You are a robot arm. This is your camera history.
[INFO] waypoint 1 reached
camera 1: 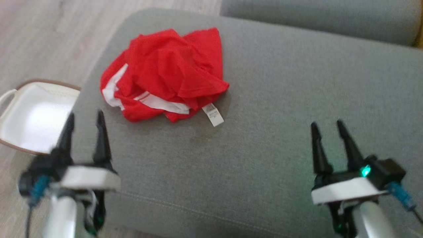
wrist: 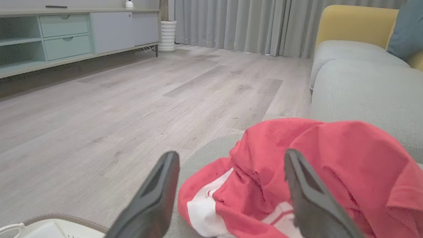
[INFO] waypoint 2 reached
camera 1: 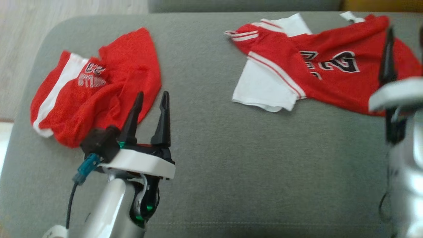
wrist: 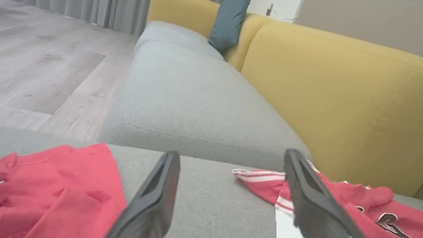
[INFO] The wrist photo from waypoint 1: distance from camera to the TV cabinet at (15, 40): 1.74 m
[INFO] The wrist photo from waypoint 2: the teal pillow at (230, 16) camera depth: 1.85 m
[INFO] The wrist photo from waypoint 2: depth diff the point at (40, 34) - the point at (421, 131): 1.61 m
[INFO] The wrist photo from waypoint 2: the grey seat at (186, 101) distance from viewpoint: 0.73 m
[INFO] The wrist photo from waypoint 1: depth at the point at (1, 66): 1.76 m
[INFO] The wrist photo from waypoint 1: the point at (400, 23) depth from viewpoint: 1.76 m
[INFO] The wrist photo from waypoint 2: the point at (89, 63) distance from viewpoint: 1.96 m
